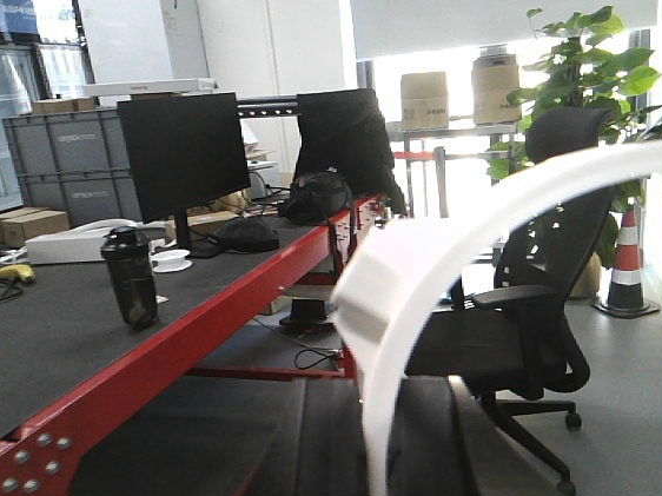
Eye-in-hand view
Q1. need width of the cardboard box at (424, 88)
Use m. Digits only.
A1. 0.23

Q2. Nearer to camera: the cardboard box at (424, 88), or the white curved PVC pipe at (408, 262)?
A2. white curved PVC pipe

